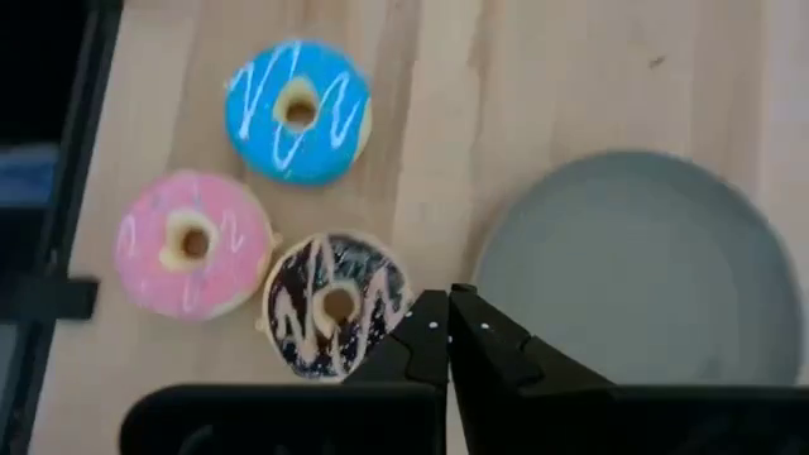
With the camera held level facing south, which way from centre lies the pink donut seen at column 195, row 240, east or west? east
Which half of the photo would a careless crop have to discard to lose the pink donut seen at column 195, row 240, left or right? left
